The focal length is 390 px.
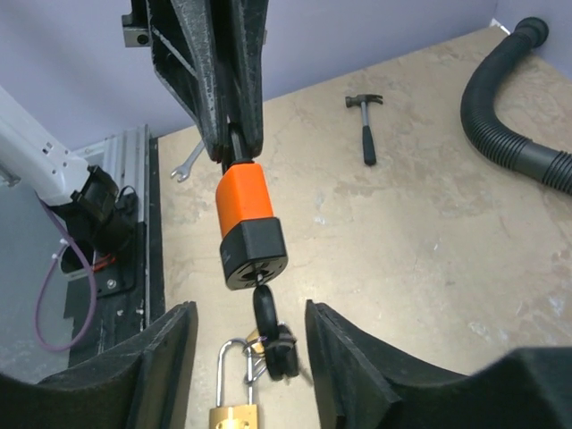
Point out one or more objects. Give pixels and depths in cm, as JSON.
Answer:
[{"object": "key", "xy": [264, 309], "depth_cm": 14.8}]

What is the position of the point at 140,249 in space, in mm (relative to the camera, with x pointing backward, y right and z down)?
(-612, -236, 57)

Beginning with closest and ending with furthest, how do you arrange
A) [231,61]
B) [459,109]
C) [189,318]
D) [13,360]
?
1. [189,318]
2. [231,61]
3. [13,360]
4. [459,109]

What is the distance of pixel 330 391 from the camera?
10.0 centimetres

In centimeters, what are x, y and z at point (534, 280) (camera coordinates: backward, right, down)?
(-47.1, 28.9, 7.7)

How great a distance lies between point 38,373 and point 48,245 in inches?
9.12

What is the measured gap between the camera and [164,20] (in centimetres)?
18.8

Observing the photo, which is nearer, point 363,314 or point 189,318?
point 189,318

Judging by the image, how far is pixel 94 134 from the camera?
0.791 m

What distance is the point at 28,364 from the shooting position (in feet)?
1.700

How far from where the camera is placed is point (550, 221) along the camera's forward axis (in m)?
0.512

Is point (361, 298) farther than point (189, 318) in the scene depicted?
Yes

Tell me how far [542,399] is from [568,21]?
2.607 feet

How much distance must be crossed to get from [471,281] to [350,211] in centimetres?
18.2

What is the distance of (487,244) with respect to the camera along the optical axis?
1.669ft

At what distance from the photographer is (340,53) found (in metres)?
0.777

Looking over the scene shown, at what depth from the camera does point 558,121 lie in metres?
0.606

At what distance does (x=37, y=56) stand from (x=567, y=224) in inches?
33.52
